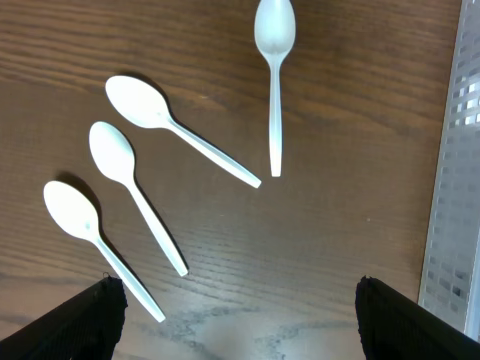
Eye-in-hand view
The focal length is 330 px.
The white spoon at [275, 23] left of the gripper? Reply YES or NO.
NO

In this camera frame, is the white spoon at [275, 23] above or below where the gripper is pointing, i.e. should it move up or down?
In the camera picture, the vertical way to aim at the white spoon at [275, 23] is up.

Would moving the gripper 50 cm in its pointing direction leave it still before the white spoon at [275, 23]? Reply YES or NO.
NO

